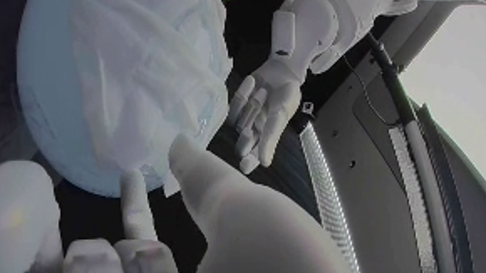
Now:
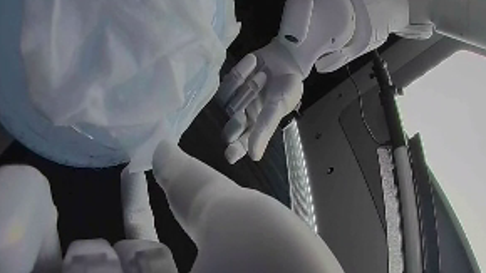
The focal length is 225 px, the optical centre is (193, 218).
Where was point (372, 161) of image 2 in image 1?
[387, 144]
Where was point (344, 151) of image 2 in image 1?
[362, 141]
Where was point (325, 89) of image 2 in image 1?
[333, 86]
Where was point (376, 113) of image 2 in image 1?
[382, 95]
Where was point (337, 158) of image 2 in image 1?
[357, 150]
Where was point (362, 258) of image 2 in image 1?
[396, 244]
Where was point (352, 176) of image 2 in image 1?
[374, 164]
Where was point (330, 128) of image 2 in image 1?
[346, 121]
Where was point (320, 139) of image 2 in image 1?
[338, 135]
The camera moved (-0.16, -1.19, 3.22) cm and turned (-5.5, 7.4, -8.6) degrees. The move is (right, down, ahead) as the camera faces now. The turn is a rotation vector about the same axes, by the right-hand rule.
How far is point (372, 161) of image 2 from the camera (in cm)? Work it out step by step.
Same point in image 1: (387, 144)
Lens distortion: too large to triangulate
Depth by eye: about 173.0 cm
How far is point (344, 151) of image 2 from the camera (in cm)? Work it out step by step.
Same point in image 1: (362, 141)
Lens distortion: too large to triangulate
Depth by eye: about 205.9 cm
